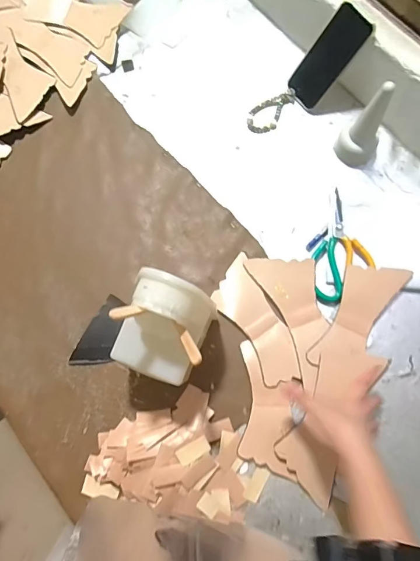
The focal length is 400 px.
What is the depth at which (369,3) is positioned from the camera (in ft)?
2.107

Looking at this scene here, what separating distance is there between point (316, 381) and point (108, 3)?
2.647 ft

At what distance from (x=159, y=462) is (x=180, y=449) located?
0.034 meters

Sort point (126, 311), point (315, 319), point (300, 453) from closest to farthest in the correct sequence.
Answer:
point (126, 311) < point (300, 453) < point (315, 319)

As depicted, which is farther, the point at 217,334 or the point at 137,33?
the point at 137,33

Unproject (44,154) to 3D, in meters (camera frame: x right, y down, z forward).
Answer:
(-0.299, -0.226, 0.712)

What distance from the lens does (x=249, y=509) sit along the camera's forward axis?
55.6 centimetres

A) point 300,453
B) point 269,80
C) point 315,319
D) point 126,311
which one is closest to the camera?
point 126,311

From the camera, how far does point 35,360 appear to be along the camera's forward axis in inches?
24.16

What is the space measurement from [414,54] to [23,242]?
2.293ft

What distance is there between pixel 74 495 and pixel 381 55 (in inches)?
32.04

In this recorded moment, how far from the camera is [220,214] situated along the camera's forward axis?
26.60 inches

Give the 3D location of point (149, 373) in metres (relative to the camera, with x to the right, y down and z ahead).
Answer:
(-0.076, 0.117, 0.499)

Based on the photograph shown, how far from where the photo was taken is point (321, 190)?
0.672m

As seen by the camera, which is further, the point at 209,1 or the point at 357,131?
the point at 209,1

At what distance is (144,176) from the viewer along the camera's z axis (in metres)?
0.695

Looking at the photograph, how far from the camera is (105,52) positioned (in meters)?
0.754

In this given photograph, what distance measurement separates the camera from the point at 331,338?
0.608 metres

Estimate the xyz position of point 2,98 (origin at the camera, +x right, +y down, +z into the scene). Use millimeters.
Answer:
(-377, -330, 718)

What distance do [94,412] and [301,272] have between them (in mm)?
382

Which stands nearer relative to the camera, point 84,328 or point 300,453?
point 300,453

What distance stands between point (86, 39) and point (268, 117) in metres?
0.383

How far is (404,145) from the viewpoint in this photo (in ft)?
2.282
